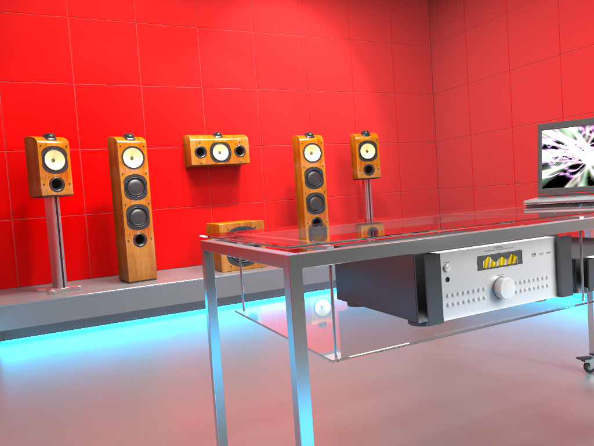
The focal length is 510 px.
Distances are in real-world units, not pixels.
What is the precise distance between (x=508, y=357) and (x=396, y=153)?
3239mm

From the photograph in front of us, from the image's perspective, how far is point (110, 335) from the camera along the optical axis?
3164 millimetres

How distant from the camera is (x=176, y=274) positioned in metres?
3.90

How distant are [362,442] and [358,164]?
3.10m

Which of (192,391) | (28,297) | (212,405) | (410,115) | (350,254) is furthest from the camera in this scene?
(410,115)

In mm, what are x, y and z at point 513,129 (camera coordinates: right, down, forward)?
(1917, -829, 4552)

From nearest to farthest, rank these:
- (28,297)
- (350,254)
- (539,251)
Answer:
(350,254) → (539,251) → (28,297)

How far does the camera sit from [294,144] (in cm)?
434

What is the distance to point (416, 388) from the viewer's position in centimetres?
200

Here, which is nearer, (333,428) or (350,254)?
(350,254)

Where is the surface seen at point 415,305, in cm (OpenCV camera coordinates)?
(24, 17, 106)

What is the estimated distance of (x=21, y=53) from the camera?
377cm

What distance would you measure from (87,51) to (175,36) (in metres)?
0.71

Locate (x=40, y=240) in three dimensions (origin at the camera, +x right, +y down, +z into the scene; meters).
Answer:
(-1.92, 0.13, 3.84)

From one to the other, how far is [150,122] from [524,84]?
317 centimetres

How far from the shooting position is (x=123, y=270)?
3.65 metres

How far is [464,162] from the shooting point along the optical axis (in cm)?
512

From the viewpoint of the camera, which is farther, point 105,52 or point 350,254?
point 105,52

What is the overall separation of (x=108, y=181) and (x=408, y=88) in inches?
122

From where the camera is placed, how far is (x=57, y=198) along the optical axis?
135 inches

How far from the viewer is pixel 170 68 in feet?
13.9

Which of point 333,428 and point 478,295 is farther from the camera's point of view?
point 333,428

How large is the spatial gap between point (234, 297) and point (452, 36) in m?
3.38
